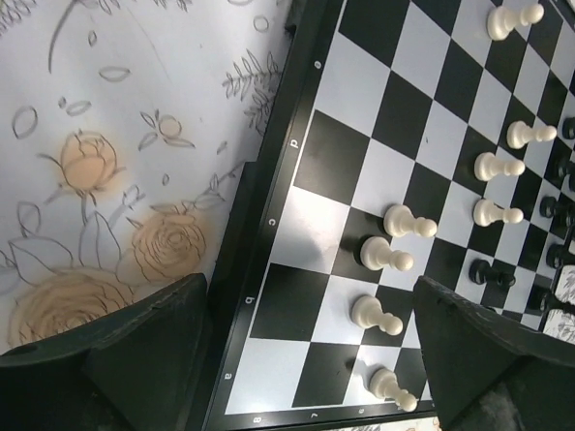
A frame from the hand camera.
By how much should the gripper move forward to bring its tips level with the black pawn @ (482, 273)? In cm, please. Approximately 5.2 centimeters
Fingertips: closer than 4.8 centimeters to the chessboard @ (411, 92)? No
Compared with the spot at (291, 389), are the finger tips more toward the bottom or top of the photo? Top
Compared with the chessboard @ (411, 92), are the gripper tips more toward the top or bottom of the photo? Bottom
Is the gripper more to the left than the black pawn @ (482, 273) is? Yes
